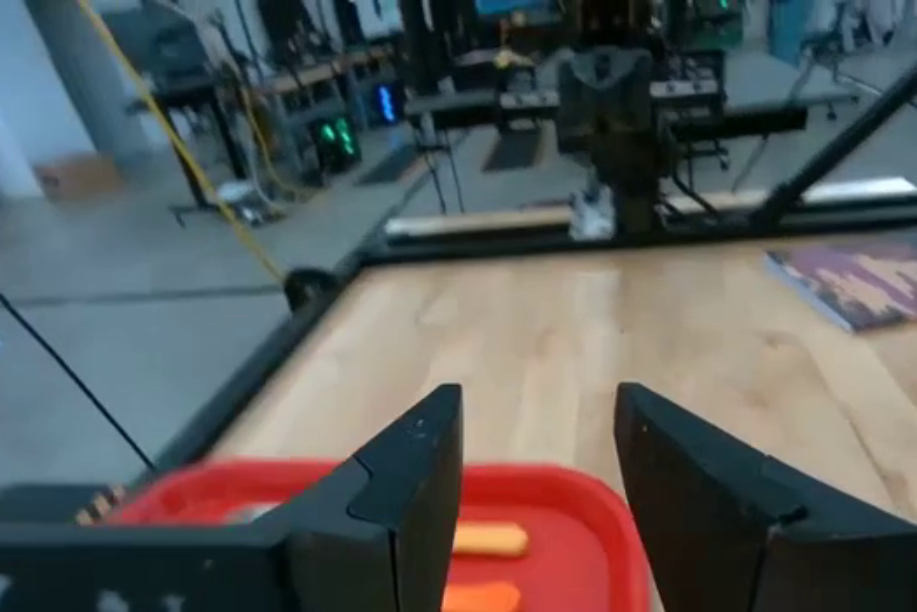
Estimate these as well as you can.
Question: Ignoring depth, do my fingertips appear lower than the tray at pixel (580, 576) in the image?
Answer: no

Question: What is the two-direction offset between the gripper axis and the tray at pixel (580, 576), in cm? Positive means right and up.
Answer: [4, -20]

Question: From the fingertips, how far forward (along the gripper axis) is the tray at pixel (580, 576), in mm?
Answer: 160

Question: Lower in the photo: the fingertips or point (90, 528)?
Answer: point (90, 528)

